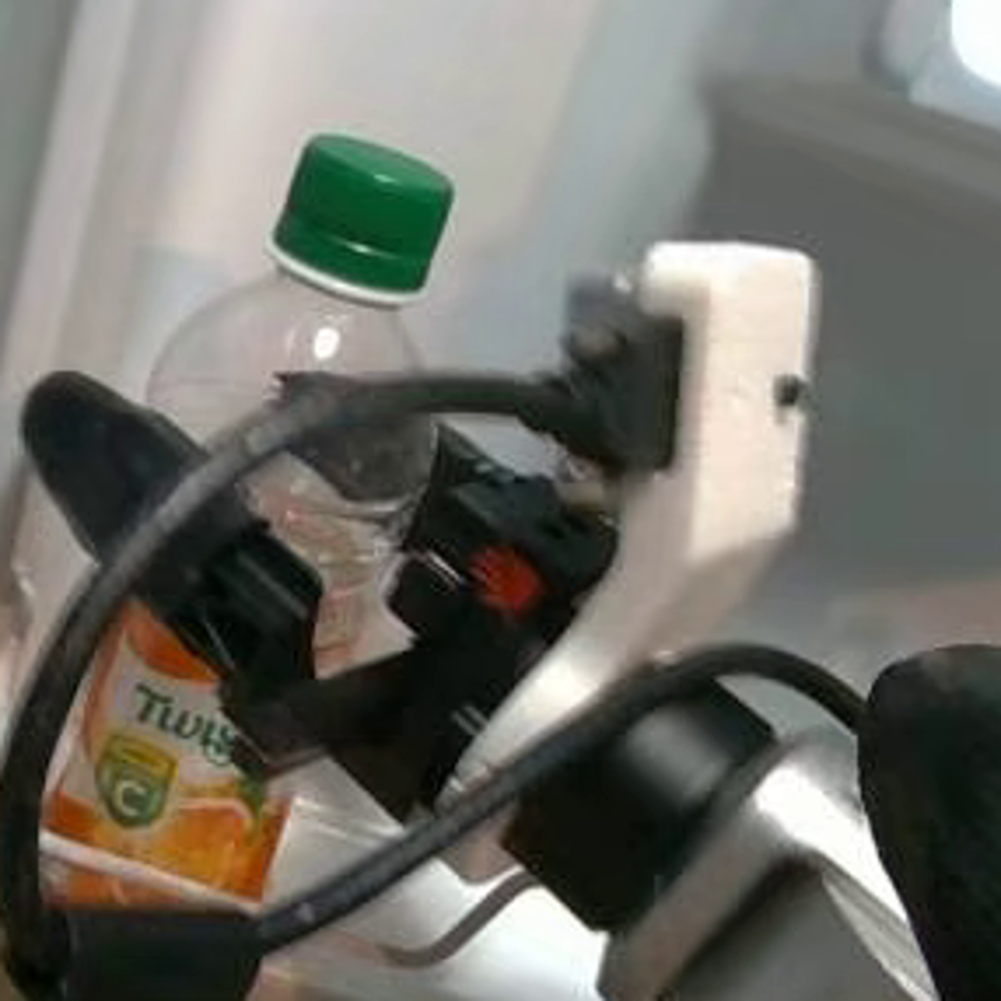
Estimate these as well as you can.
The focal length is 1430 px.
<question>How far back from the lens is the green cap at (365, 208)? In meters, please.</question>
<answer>0.253 meters</answer>
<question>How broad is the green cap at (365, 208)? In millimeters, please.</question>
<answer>28 millimeters</answer>
